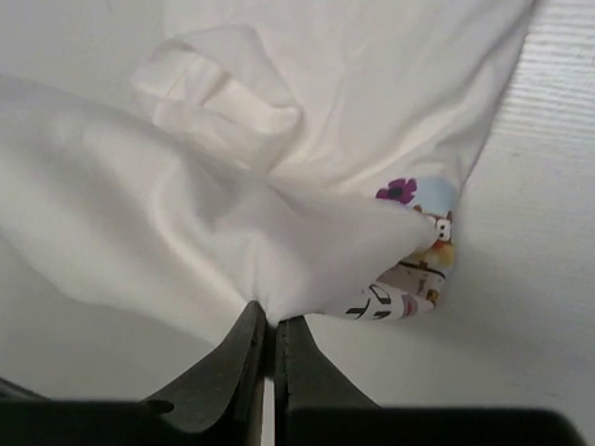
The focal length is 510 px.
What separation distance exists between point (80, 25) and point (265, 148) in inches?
8.21

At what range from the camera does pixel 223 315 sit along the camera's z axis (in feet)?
0.52

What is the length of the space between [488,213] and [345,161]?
0.324 ft

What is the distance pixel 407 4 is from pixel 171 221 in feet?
0.77

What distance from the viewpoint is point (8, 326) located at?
0.53 m

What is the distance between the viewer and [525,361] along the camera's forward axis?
0.31 meters

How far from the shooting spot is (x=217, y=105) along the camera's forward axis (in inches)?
15.26

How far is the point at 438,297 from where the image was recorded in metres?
0.31

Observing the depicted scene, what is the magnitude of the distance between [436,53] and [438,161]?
0.215 ft

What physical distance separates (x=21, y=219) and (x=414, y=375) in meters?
0.26

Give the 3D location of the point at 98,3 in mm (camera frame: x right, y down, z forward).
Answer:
(-164, -181, 427)

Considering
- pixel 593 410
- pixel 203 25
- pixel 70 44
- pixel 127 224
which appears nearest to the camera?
pixel 127 224

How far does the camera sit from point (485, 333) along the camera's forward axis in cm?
31.7

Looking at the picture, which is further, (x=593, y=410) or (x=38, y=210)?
(x=593, y=410)

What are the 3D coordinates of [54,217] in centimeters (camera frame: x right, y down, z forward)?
(-8.1, -0.2, 16.9)

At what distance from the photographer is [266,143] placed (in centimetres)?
37.0

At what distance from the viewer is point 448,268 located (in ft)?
1.01

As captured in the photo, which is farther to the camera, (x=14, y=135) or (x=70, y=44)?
(x=70, y=44)

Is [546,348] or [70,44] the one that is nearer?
[546,348]

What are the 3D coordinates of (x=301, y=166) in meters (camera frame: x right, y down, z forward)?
(0.003, -0.039, 0.361)

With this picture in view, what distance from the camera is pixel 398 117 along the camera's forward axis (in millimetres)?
329

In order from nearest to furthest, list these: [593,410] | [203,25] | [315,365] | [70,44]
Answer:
[315,365] → [593,410] → [203,25] → [70,44]
